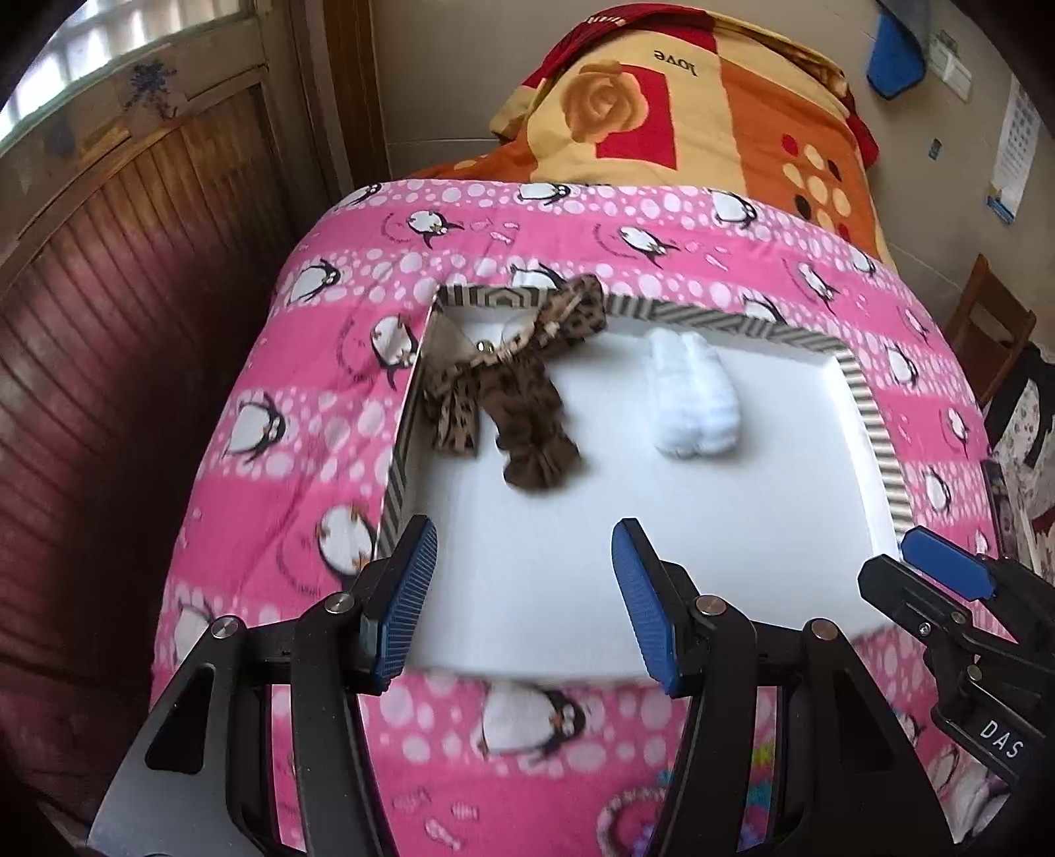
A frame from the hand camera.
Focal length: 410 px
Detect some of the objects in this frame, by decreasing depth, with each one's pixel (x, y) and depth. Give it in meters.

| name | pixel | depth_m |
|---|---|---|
| brown leopard print scrunchie | [511, 382] | 0.229 |
| white folded towel | [695, 407] | 0.214 |
| white tray | [781, 527] | 0.213 |

